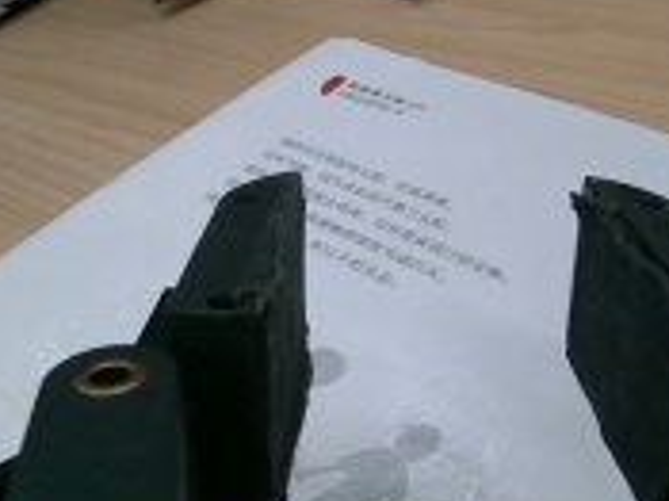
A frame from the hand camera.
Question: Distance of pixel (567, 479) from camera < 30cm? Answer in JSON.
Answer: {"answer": true}

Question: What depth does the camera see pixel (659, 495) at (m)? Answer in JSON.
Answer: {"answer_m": 0.078}

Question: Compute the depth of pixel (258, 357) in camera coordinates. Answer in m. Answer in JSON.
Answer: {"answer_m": 0.073}

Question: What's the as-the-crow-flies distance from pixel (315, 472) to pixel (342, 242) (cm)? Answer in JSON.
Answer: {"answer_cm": 5.4}

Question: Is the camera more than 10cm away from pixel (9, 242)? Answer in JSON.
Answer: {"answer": true}

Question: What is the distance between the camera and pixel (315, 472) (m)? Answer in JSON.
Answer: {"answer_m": 0.134}

